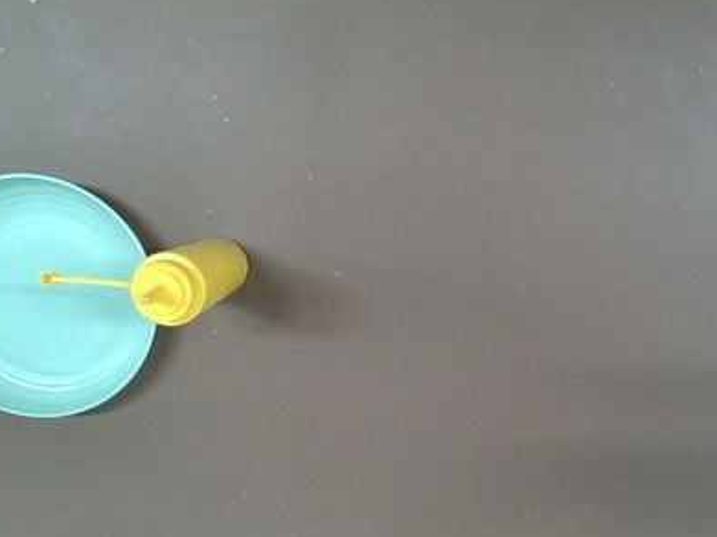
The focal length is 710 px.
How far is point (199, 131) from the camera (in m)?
0.572
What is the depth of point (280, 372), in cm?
60.8
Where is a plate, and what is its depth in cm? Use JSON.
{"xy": [32, 348], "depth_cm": 59.3}
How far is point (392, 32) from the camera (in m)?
0.561
